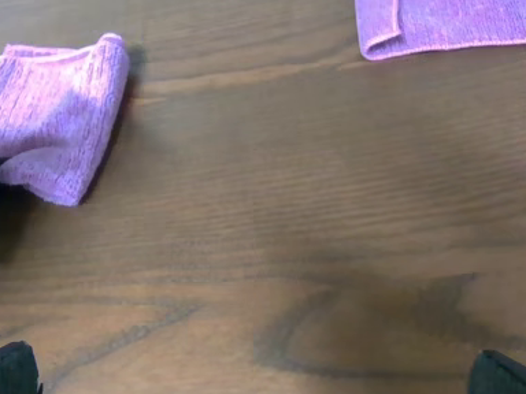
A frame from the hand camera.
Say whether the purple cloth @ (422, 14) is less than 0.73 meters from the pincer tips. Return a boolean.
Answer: true
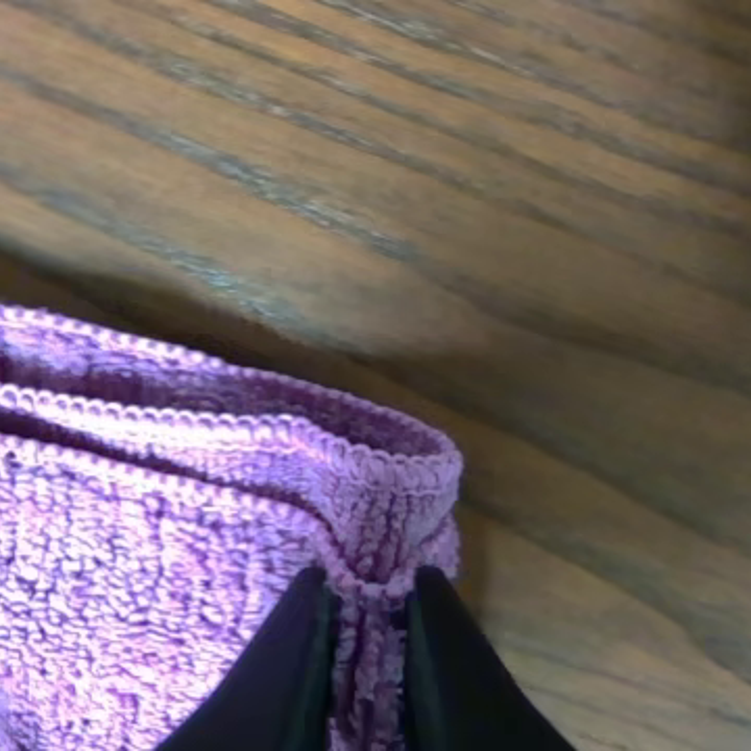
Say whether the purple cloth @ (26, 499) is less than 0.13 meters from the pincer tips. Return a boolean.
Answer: true
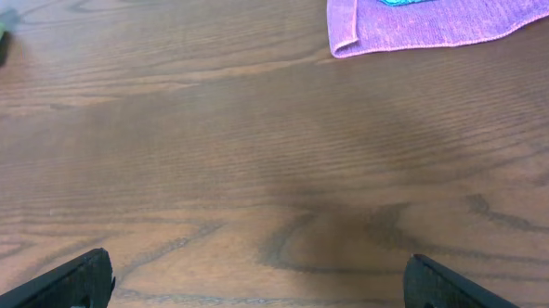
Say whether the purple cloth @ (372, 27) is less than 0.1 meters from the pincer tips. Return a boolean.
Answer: false
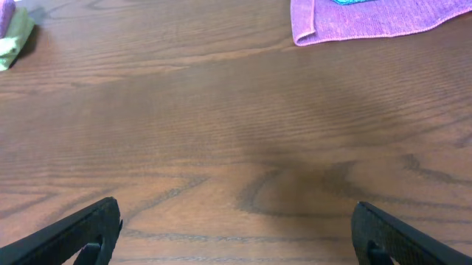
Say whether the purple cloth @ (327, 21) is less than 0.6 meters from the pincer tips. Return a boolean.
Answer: true
